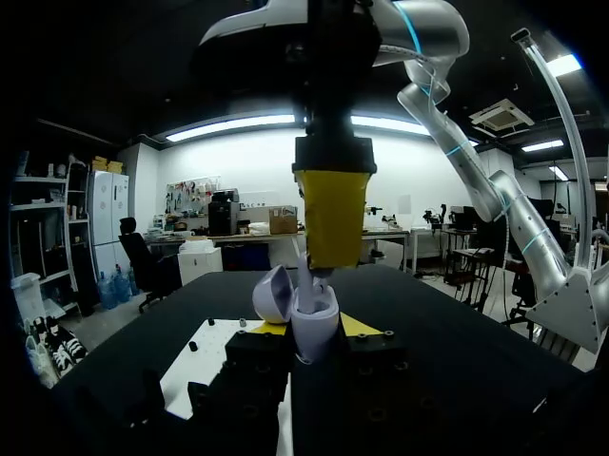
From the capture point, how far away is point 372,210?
264.9 cm

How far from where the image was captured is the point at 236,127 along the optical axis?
2823mm

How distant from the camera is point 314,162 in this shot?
0.201 feet

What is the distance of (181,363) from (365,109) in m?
3.340

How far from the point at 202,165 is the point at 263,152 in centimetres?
112.5

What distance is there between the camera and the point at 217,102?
2.358 m

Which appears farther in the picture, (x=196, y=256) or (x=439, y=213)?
(x=439, y=213)

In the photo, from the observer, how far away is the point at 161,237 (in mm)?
2396

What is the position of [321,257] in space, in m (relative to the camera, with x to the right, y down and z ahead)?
(0.001, 0.007, 0.077)

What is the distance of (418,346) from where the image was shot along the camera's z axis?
0.763 feet

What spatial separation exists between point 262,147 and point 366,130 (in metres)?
1.797

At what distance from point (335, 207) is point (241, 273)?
2.173 feet

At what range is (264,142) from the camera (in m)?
2.951

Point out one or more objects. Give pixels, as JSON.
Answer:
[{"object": "small pale earbud", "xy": [319, 284]}]

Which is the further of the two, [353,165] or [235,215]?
[235,215]

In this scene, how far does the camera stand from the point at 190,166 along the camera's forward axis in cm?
287.7

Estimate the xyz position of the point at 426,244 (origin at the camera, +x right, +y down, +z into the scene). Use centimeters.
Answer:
(188.3, 9.3, 314.1)

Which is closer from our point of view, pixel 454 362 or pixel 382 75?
pixel 454 362
